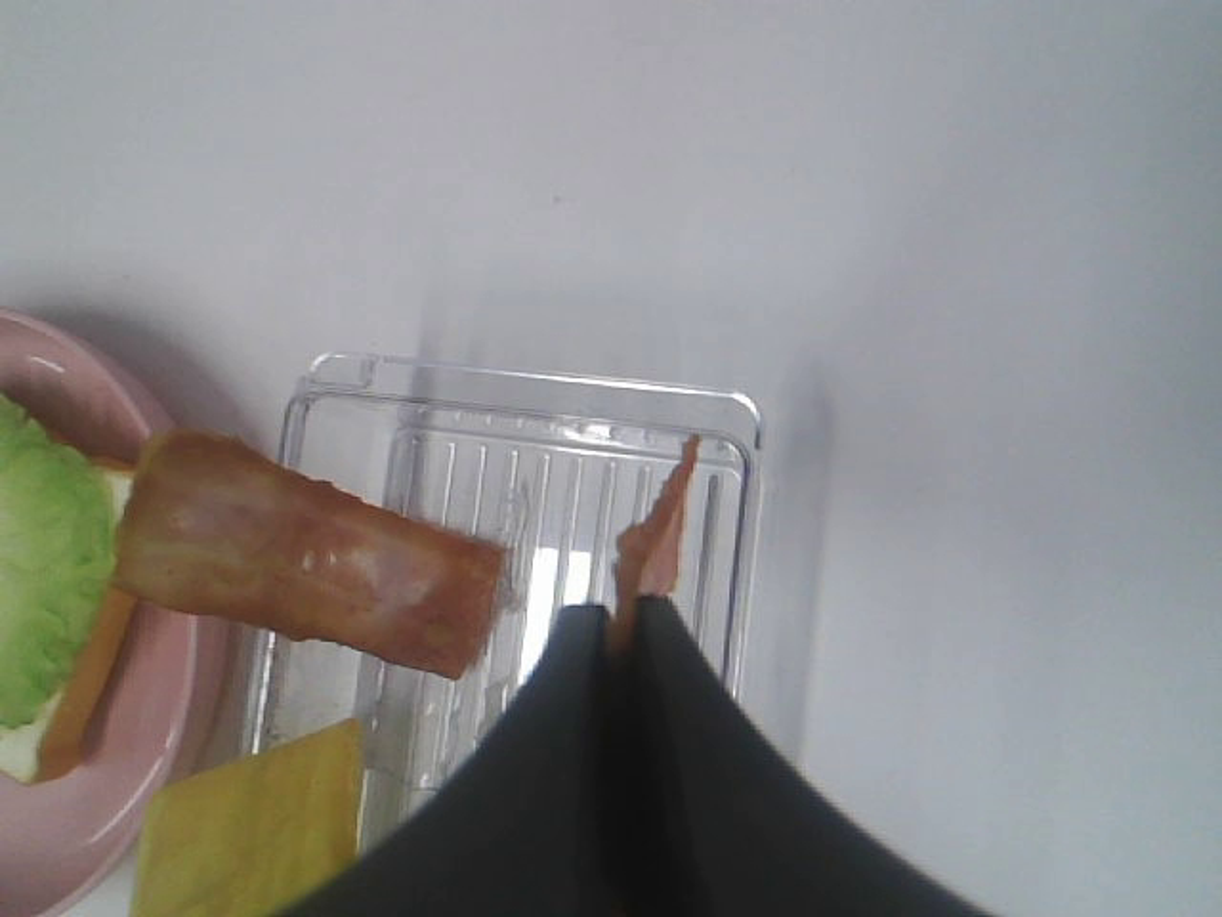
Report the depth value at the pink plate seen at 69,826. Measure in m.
0.32 meters.

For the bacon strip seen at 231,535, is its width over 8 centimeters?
No.

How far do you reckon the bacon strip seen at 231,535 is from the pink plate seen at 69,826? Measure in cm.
16 centimeters.

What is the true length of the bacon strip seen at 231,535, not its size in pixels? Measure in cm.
11 centimeters.

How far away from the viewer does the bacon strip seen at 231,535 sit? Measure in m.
0.25 meters.

